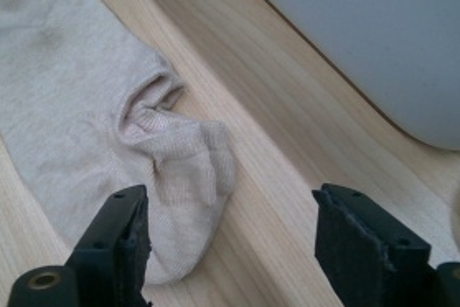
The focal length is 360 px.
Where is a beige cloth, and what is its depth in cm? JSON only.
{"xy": [79, 88], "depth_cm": 18.2}
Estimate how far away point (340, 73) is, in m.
0.17
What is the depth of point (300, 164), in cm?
15.6
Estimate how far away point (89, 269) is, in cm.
6.8
